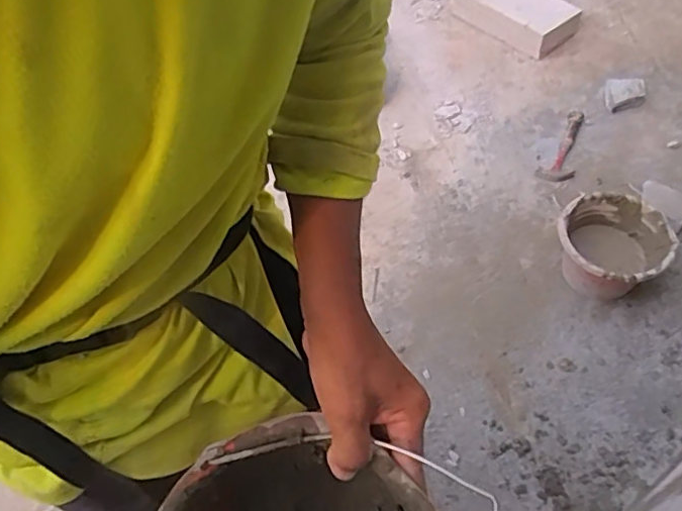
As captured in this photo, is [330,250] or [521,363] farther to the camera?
[521,363]

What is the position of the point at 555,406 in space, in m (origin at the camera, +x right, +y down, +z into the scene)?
(0.463, 0.326, 1.284)

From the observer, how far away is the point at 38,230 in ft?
0.770

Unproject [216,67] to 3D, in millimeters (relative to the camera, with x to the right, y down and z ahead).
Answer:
(-50, -76, 233)

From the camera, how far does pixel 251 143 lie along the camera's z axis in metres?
0.284

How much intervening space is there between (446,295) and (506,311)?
0.147 m

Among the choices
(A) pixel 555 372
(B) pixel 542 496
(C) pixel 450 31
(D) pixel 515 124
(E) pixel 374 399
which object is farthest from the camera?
(C) pixel 450 31

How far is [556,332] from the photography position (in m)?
1.392

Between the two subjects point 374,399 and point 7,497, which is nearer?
point 374,399

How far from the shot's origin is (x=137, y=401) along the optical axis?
0.380m

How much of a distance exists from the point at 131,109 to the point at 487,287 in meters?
1.324

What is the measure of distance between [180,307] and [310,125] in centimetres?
14.6

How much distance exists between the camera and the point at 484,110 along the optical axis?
187.6cm

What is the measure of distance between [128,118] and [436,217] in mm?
1449

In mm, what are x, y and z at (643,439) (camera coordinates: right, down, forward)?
(630, 384, 1243)

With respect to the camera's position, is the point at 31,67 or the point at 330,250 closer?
the point at 31,67

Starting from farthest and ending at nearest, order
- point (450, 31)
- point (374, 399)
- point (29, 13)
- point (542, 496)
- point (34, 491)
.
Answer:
1. point (450, 31)
2. point (542, 496)
3. point (34, 491)
4. point (374, 399)
5. point (29, 13)

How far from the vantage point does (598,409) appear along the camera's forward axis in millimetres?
1282

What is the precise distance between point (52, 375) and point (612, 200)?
1405mm

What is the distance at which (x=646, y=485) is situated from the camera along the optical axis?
3.881 feet

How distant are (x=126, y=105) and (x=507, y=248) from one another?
142.2 cm

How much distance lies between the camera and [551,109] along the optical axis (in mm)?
1837

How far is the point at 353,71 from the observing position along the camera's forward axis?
38.6cm
